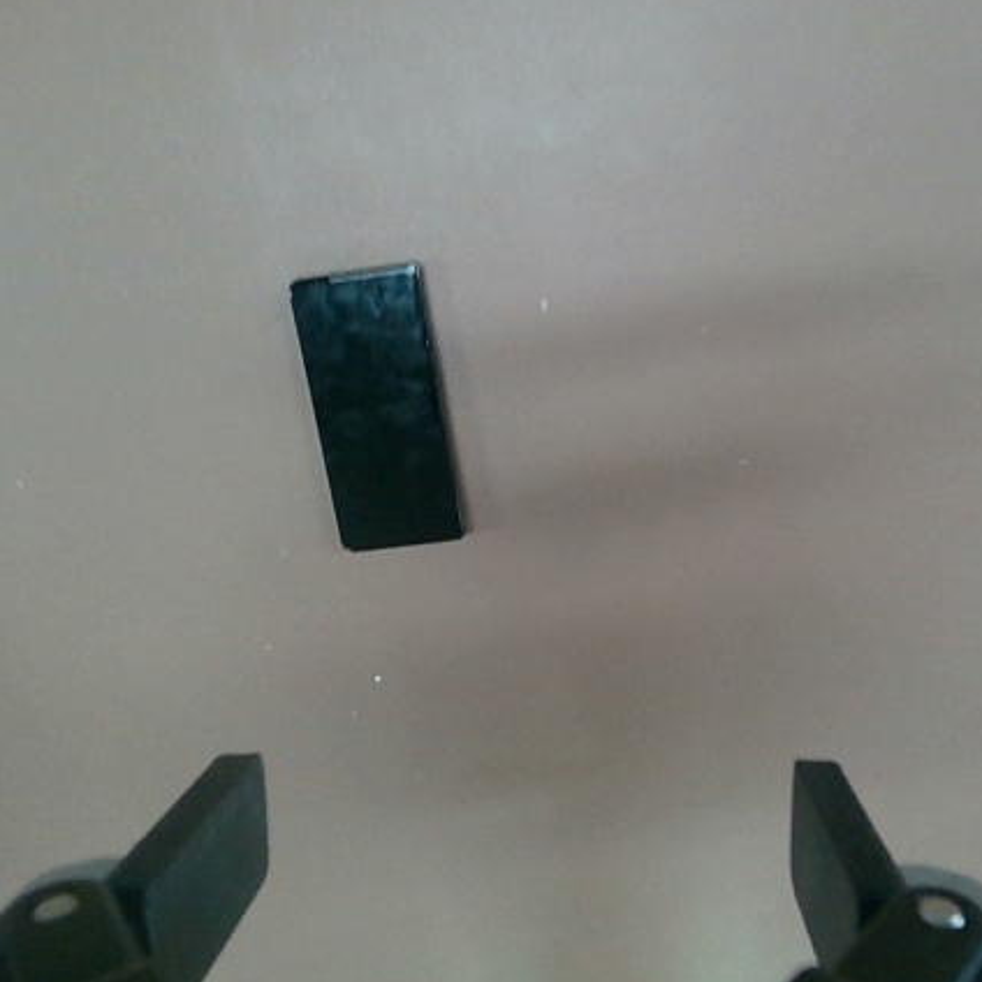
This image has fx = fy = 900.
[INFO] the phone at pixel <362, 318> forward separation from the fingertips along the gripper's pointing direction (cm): 33.5
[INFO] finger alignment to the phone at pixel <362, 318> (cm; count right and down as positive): -11.3, -9.6
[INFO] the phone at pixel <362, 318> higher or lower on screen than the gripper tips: higher
